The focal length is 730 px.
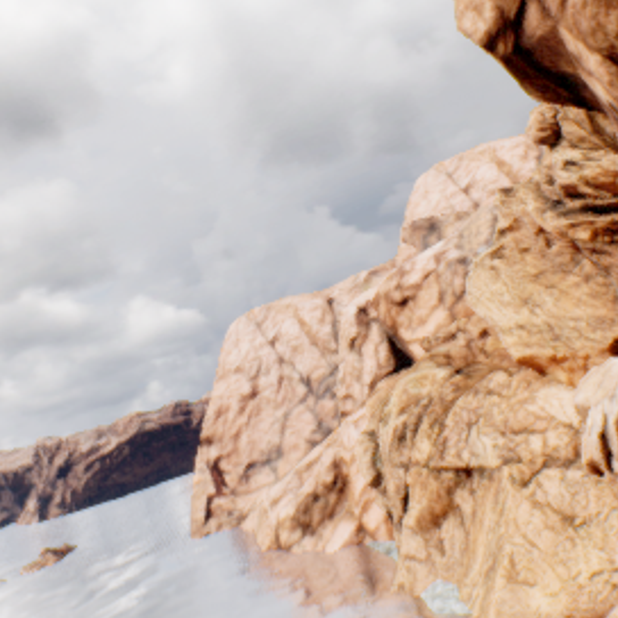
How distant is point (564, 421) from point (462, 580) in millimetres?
14314

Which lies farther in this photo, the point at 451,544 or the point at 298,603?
the point at 298,603

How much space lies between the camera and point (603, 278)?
2174 inches

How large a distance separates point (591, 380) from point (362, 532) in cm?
3545

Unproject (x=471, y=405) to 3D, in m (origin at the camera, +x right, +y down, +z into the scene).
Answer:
(13.61, 7.54, 66.73)

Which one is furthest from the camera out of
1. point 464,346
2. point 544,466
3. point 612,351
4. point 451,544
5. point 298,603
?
point 464,346

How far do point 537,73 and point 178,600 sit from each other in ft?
266

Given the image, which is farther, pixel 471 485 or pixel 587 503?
pixel 471 485

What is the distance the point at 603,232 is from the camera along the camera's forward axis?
50.2 meters

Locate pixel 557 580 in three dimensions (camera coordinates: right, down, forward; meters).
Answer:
(15.99, 17.05, 53.77)

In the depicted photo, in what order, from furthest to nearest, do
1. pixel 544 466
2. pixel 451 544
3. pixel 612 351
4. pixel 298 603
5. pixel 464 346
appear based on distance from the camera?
pixel 464 346 > pixel 298 603 > pixel 451 544 > pixel 544 466 > pixel 612 351

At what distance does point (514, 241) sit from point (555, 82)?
56.4m

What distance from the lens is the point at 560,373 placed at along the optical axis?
62.7m

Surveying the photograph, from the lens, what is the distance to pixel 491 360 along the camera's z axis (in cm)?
7328

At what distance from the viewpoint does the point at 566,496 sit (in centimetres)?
5690

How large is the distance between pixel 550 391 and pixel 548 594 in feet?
52.3

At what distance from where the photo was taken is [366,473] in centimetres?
7306

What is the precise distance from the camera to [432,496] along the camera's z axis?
65709 millimetres

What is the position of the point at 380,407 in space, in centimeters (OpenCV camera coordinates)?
(680, 912, 7728)

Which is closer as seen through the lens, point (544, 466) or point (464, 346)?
point (544, 466)

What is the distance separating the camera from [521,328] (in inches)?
2519

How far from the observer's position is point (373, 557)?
75.4m

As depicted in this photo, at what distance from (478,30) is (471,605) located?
56.2 m
